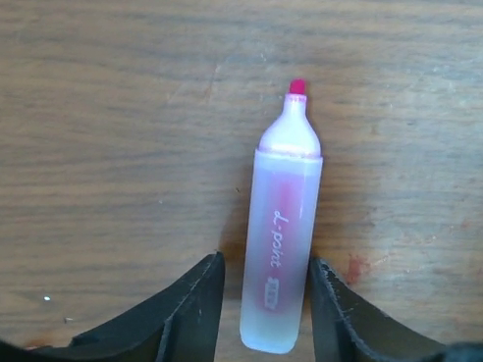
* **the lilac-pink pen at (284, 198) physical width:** 0.024 meters.
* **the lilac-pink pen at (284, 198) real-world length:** 0.103 meters.
